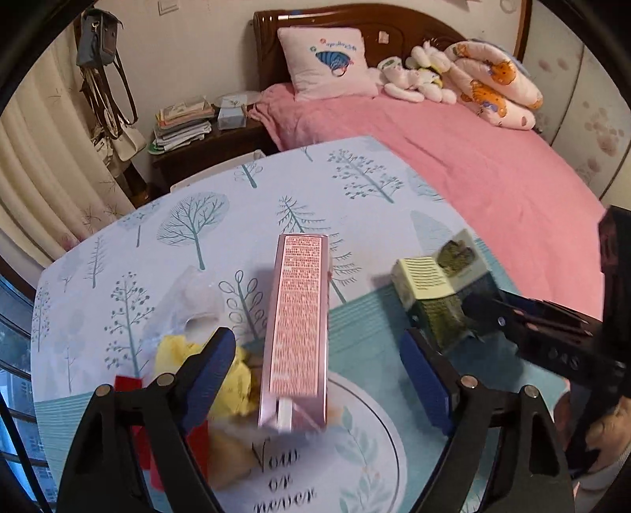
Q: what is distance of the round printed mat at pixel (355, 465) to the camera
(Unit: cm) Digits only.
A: 13.4
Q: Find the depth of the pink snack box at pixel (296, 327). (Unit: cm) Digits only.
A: 14.3
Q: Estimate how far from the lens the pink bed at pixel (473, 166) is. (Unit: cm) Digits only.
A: 56.8
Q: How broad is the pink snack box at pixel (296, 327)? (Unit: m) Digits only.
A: 0.037
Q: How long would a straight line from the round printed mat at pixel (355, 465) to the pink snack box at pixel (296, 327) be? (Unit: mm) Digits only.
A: 118
